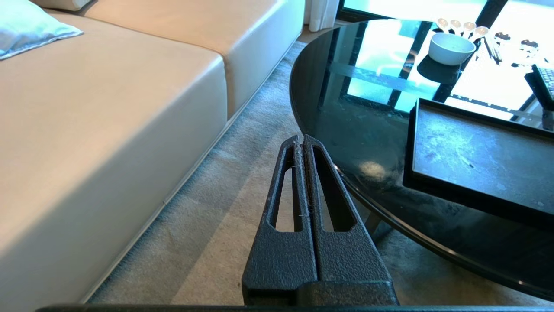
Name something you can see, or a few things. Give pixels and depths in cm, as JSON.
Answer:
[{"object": "tray", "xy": [476, 156], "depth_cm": 52.7}]

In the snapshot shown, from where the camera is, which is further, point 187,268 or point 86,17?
point 86,17

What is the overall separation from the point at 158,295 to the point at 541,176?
89.6 centimetres

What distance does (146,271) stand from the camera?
0.789 m

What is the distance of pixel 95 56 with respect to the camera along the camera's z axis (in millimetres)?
728

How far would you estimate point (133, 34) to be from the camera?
838 millimetres

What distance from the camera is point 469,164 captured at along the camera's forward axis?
0.512 meters

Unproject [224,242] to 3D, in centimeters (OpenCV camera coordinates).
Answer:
(-15.7, 24.6, 86.2)

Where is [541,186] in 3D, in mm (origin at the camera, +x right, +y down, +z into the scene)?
(466, 42, 487)

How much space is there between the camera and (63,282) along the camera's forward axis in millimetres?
517

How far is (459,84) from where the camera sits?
72.5 cm

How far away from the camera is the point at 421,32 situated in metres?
0.933

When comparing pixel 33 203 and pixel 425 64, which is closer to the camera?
pixel 33 203

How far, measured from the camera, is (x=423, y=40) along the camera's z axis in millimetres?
895

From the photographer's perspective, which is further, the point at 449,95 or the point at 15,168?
the point at 449,95

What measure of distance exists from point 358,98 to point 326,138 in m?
0.172

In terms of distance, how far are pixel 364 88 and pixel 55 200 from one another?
0.659m

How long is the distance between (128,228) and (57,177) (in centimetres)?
23.4
